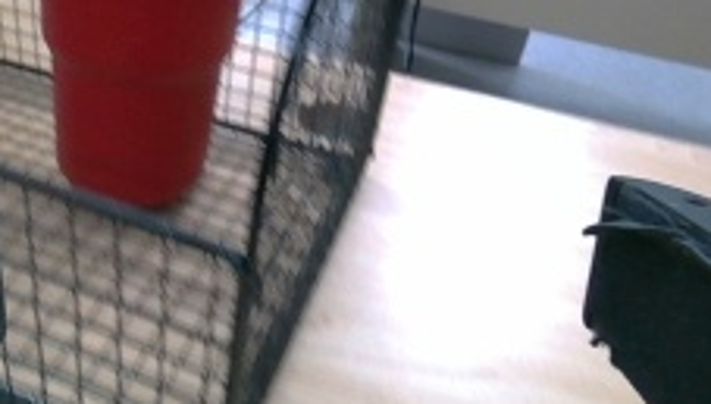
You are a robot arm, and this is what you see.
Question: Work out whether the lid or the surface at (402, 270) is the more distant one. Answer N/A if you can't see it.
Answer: N/A

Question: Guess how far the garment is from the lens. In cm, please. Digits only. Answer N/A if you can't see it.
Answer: N/A

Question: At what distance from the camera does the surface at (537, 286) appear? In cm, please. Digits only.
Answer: 32.5

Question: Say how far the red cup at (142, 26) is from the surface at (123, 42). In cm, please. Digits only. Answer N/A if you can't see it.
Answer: 1.0

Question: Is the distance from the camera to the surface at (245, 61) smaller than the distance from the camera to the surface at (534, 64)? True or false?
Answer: true

